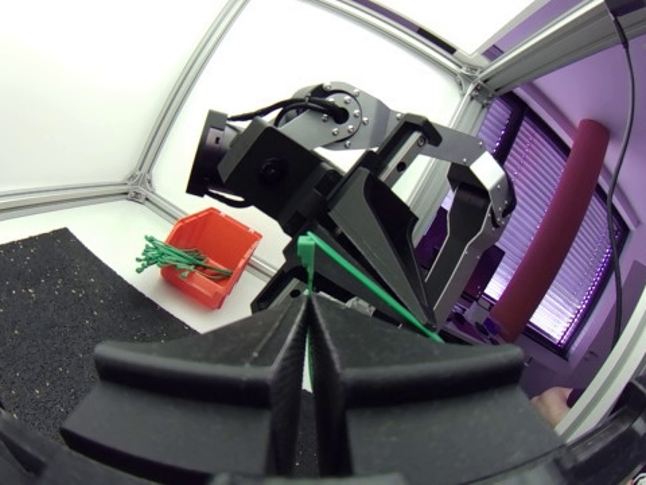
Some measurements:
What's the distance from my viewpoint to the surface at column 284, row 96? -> about 28.9 in
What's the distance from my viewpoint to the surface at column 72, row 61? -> about 13.3 in
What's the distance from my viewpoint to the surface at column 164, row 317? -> about 16.8 in
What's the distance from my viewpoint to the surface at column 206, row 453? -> about 1.3 in
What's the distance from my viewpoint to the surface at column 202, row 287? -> about 19.5 in
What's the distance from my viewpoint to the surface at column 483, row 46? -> about 21.5 in
